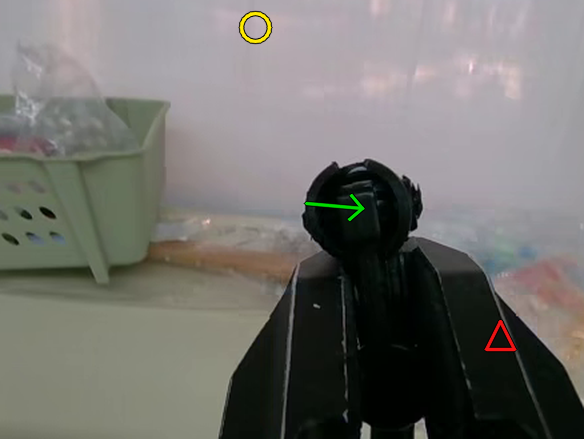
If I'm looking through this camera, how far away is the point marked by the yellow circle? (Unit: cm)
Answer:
about 65.2cm
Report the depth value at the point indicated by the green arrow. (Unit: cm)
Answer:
about 8.1cm
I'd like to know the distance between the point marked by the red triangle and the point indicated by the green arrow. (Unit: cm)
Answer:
about 2.8cm
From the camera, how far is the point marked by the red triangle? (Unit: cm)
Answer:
about 6.5cm
